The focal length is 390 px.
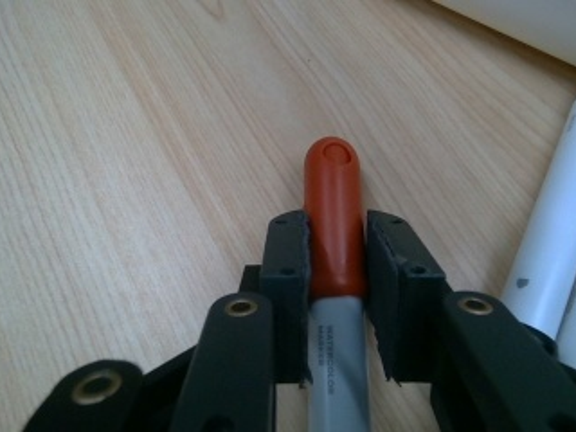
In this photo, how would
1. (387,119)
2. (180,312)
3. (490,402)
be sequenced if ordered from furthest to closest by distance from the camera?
1. (387,119)
2. (180,312)
3. (490,402)

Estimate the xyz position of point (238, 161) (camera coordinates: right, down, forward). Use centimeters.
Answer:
(-1.6, -1.8, 12.7)

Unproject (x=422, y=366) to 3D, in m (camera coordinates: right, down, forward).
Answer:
(0.026, 0.030, 0.076)

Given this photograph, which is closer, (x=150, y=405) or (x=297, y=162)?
(x=150, y=405)

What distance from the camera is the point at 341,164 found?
0.097 meters

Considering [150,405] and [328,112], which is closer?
[150,405]

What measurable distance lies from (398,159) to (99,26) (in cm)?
12.3

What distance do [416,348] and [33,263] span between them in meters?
0.108

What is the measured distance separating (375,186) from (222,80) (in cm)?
6.6

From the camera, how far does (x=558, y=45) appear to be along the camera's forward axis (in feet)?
0.396

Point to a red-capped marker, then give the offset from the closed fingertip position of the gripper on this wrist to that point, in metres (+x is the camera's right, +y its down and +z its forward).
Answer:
(333,204), offset (-0.002, -0.011, -0.019)

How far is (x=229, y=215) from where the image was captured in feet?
0.392

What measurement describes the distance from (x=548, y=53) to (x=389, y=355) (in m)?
0.118

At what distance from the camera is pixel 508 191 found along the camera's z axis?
0.120m

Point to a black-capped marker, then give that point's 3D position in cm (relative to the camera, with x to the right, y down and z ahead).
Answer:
[567, 216], at (7.6, 0.0, 10.3)

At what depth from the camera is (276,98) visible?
5.35 inches

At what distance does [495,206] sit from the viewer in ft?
0.387

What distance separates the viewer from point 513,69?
0.451ft

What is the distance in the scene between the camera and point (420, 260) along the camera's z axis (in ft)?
0.246
